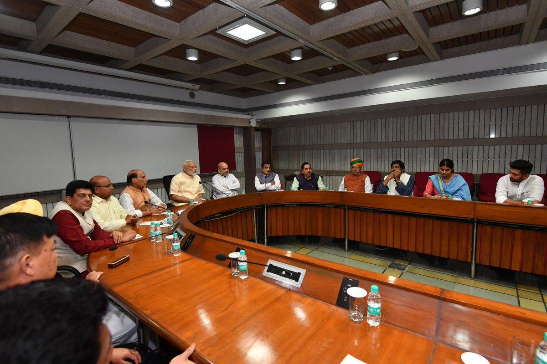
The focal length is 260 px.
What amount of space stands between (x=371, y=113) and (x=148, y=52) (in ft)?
16.3

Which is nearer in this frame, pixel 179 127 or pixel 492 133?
pixel 492 133

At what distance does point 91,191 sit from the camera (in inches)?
94.8

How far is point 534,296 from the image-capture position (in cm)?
279

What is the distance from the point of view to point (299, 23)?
341 cm

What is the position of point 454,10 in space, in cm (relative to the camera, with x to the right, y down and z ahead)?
(225, -214, 328)

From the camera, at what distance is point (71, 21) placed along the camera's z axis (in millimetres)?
3180

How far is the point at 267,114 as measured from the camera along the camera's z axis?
738 centimetres

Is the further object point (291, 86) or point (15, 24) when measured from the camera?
point (291, 86)

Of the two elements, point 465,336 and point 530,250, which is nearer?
point 465,336

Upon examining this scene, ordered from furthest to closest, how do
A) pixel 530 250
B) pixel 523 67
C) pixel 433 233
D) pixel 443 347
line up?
pixel 523 67, pixel 433 233, pixel 530 250, pixel 443 347

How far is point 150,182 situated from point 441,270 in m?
5.60

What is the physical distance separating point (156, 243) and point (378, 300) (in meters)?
2.05

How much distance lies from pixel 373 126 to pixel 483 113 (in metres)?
2.13

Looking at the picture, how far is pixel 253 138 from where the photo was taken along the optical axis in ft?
25.6

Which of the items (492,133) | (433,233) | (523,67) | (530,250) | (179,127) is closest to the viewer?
(530,250)

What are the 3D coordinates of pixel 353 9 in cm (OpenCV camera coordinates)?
(99, -213, 326)

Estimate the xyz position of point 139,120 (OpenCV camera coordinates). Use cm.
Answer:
(-271, -125, 533)

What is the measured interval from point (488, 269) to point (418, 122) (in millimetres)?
3498

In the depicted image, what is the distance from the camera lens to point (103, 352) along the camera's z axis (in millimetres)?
648

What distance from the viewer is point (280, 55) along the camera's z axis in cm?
462

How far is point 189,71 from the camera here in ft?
16.6

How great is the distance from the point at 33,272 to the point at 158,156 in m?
5.00
